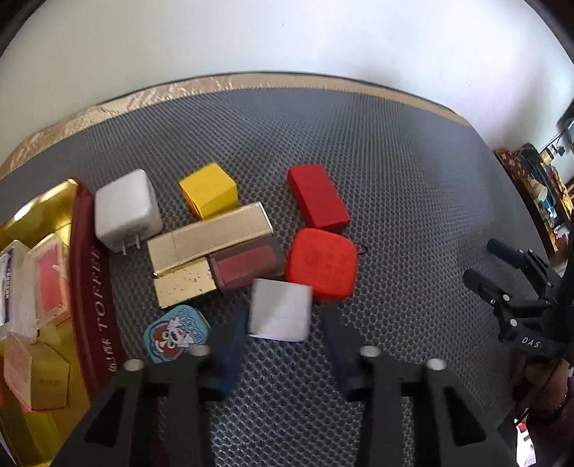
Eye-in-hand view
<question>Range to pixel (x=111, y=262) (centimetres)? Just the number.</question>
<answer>13.5</answer>
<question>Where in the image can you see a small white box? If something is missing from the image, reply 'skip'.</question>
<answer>(x=280, y=308)</answer>
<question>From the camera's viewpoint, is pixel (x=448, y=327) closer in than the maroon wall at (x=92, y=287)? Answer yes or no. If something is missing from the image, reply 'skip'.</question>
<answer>no</answer>
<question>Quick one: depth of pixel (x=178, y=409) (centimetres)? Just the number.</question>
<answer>4.6</answer>
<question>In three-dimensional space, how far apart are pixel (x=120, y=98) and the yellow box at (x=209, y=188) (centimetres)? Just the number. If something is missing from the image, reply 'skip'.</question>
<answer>31.2</answer>
